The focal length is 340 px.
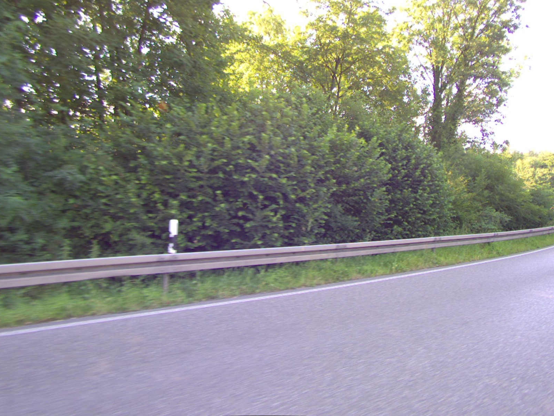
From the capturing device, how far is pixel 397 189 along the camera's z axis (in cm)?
1198

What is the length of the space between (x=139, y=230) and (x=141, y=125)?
241cm

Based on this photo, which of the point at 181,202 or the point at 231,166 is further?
the point at 231,166

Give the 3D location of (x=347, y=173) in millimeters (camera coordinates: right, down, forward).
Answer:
(2102, -978, 10236)

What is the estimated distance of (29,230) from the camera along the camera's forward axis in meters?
6.27

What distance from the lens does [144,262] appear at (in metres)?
5.54

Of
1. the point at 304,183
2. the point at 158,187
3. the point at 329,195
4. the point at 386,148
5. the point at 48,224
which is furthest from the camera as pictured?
the point at 386,148

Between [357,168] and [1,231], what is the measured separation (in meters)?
9.87

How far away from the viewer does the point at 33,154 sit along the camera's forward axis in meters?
6.49

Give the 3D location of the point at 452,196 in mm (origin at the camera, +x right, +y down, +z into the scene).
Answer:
(7989, -516, 15797)

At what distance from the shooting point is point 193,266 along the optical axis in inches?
232

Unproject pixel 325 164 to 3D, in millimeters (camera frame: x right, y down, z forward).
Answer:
(1457, -1263, 10371)

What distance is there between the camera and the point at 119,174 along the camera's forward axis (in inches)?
294

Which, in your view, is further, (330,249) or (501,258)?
(501,258)

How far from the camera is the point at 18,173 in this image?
266 inches

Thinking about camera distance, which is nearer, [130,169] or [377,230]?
[130,169]

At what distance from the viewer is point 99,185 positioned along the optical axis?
706cm

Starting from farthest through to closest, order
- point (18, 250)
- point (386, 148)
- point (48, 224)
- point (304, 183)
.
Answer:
point (386, 148)
point (304, 183)
point (48, 224)
point (18, 250)

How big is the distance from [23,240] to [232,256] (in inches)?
159

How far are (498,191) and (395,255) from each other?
1580cm

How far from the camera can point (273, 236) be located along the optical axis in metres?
7.93

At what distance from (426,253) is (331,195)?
3.12 meters

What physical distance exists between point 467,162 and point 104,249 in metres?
19.3
